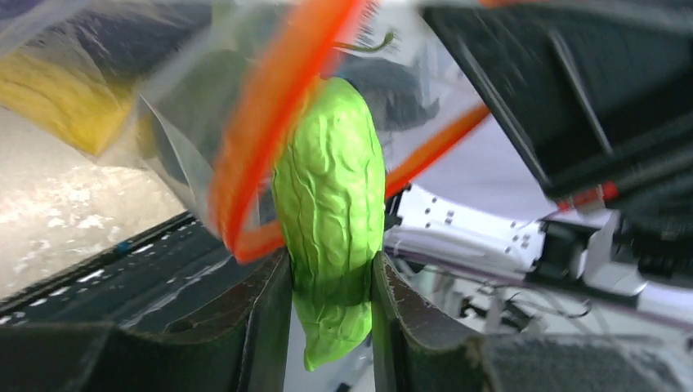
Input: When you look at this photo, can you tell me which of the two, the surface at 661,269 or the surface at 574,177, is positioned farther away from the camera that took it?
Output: The surface at 661,269
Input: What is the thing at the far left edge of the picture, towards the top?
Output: It is something yellow seen through clear plastic.
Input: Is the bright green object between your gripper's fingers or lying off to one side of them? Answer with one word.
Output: Between
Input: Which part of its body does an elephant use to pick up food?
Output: An elephant uses its trunk to pick up food.
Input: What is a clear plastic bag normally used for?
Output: Holding and carrying things
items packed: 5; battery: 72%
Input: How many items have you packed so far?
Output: 5 items
